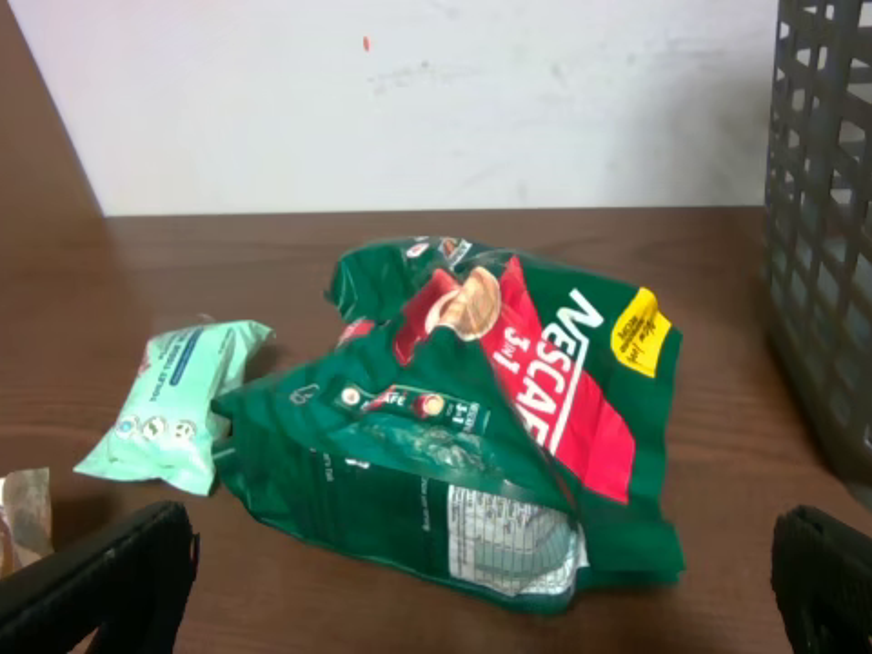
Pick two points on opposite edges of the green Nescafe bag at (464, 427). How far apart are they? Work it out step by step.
Real size ≈ 17.9 cm
Endpoints: (421, 577), (516, 253)
Apparent size = √((516 − 421)² + (577 − 253)²) = 338 px
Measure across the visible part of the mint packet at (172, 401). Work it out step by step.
Real size ≈ 10.0 cm
Endpoints: (141, 480), (203, 325)
Apparent size = √((203 − 141)² + (480 − 325)²) = 167 px
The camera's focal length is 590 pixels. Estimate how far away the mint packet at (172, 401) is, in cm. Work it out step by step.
Depth = focal length × real size / apparent size = 590 × 10.0 / 167 = 35.3 cm
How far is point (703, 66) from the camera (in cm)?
52.4
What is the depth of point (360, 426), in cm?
24.4
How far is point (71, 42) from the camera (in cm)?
57.8
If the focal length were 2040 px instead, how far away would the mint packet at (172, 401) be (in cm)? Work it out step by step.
Depth = focal length × real size / apparent size = 2040 × 10.0 / 167 = 122.2 cm
